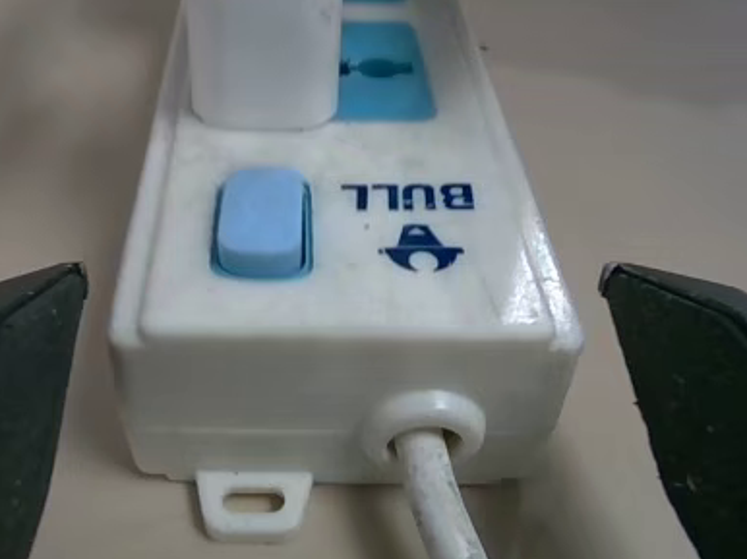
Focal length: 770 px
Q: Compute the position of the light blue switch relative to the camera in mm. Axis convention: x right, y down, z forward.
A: (-1, -2, 103)
